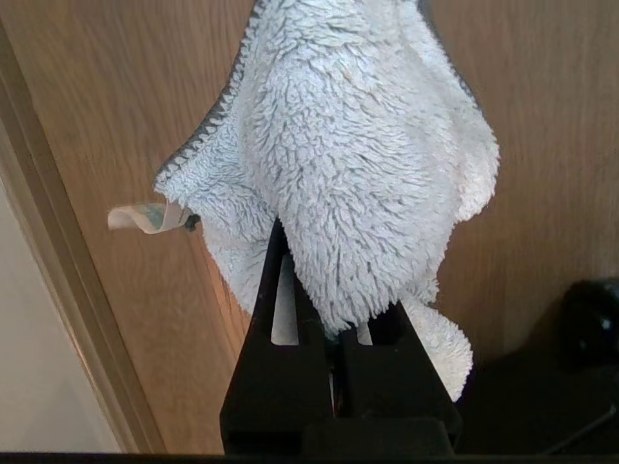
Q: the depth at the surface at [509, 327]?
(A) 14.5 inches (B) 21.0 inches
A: (B)
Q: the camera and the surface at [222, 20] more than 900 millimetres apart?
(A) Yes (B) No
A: (B)
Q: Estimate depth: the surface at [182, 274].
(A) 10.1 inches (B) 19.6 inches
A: (B)
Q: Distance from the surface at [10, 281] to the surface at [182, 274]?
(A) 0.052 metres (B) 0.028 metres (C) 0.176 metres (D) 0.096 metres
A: (C)
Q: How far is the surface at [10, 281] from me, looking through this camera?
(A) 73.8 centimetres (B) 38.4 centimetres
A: (B)
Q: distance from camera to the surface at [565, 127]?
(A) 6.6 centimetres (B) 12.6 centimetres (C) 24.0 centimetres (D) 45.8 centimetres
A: (D)
